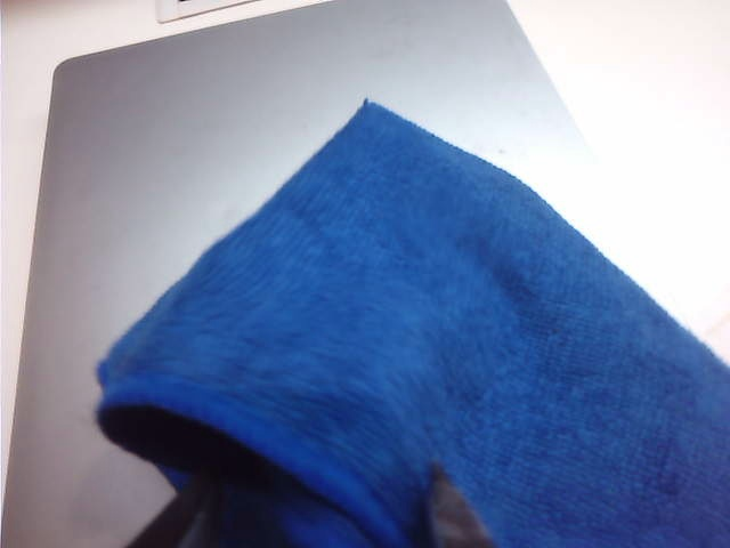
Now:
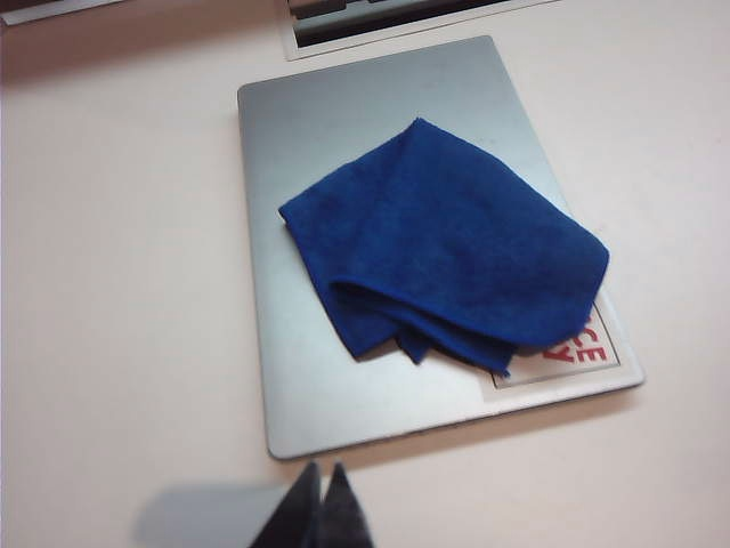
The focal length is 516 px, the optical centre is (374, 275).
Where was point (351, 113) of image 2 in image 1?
[246, 101]
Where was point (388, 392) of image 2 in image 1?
out of view
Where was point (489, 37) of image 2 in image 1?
out of view
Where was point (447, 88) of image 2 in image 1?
[418, 53]
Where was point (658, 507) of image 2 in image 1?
out of view
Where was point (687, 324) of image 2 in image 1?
out of view
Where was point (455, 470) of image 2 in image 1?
out of view
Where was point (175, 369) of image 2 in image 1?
out of view
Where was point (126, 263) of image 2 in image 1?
out of view
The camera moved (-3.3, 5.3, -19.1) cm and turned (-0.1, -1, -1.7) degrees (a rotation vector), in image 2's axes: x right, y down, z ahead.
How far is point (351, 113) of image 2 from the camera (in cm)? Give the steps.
In image 1: (246, 101)
Lens distortion: small
Without the rotation = (246, 101) rotated by (0.1, 1, 1.7) degrees = (261, 97)
Disparity in x = 261 - 351 = -90 px
Pixels from centre = 261 - 374 = -113 px
Depth = (focal length × move right - pixels from centre × move ahead) / disparity = (516 × (-3.3) - (-113) × (-19.1)) / (-90) = (-1702.8 - 2158.3) / (-90) = -3861.1 / (-90) = 42.9 cm
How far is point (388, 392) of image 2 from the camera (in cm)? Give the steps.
In image 1: out of view, so can't triangulate
Depth ≈ 31.4 cm
